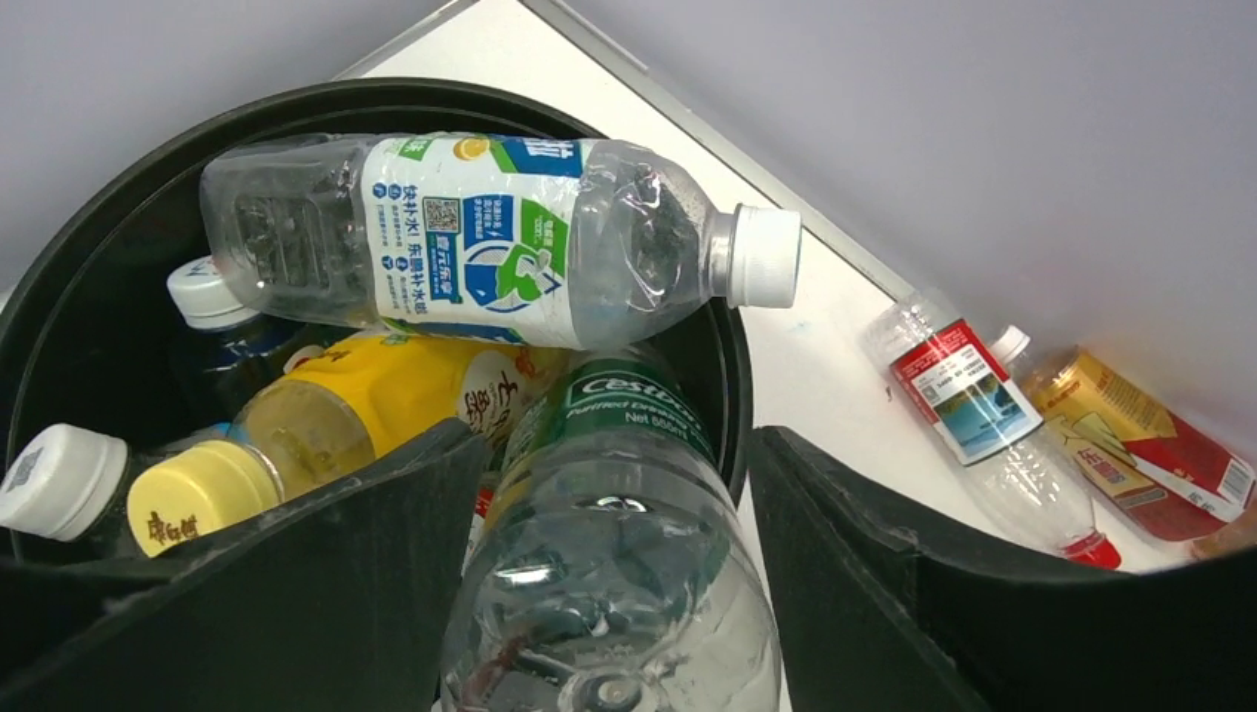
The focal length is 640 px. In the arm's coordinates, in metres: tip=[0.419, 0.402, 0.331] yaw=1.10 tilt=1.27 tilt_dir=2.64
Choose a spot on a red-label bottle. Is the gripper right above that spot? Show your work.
Red-label bottle: pixel (964, 393)
Spot straight below the gripper: (611, 436)
Offset right in the picture ~ 0.263 m
Offset up in the picture ~ 0.106 m
Picture right, in the arm's axes = (cos(yaw), sin(yaw)) = (cos(1.10), sin(1.10)) = (0.454, 0.891)
Picture up, in the arm's axes = (-sin(yaw), cos(yaw)) = (-0.891, 0.454)
Move = offset right * picture right + offset up * picture up = 0.263 * (0.454, 0.891) + 0.106 * (-0.891, 0.454) = (0.025, 0.282) m
Goal = tip + move = (0.419, 0.402) + (0.025, 0.282) = (0.444, 0.684) m
Distance to move = sqrt(0.025**2 + 0.282**2) = 0.283 m
Lined up (within 0.02 m)? 0.283 >= 0.02, so no
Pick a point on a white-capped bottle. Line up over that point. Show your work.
White-capped bottle: pixel (475, 245)
Spot straight below the gripper: (611, 436)
Offset right in the picture ~ -0.039 m
Offset up in the picture ~ 0.059 m
Picture right, in the arm's axes = (cos(yaw), sin(yaw)) = (cos(1.10), sin(1.10)) = (0.454, 0.891)
Picture up, in the arm's axes = (-sin(yaw), cos(yaw)) = (-0.891, 0.454)
Move = offset right * picture right + offset up * picture up = -0.039 * (0.454, 0.891) + 0.059 * (-0.891, 0.454) = (-0.070, -0.008) m
Goal = tip + move = (0.419, 0.402) + (-0.070, -0.008) = (0.349, 0.394) m
Distance to move = sqrt((-0.070)**2 + (-0.008)**2) = 0.070 m
Lined up already (within 0.02 m)? 0.070 >= 0.02, so no
